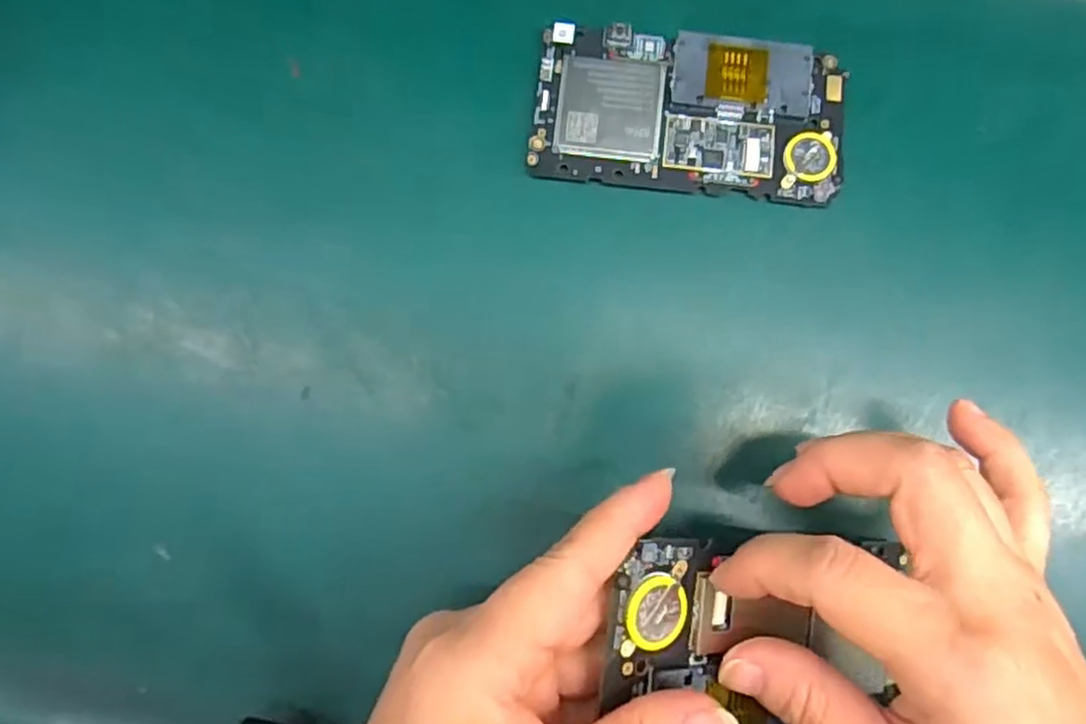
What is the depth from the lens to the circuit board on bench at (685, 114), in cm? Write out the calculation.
Edges: (534, 96), (844, 128)
Actual size across the line of sight ~ 12.6 cm
Size in pixels = sqrt((844 - 534)**2 + (128 - 96)**2) = 312 px
Focal length ~ 720 px
Depth = focal length * actual size / size in pixels = 720 * 12.6 / 312 = 29.1 cm
